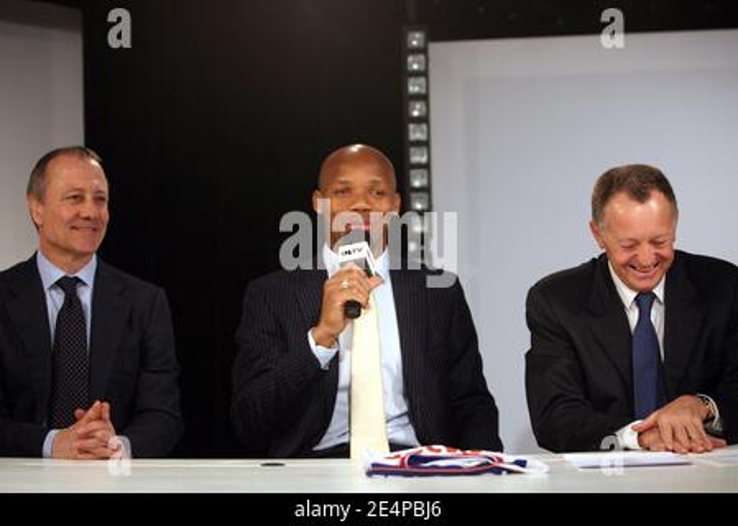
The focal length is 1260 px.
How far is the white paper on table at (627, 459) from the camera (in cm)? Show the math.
Opposite edges: (566, 461), (689, 457)
True size ≈ 24.9 cm
Apparent size = √((689 - 566)² + (461 - 457)²) = 123 px
Distance = focal length × true size / apparent size = 1260 × 24.9 / 123 = 255.1 cm
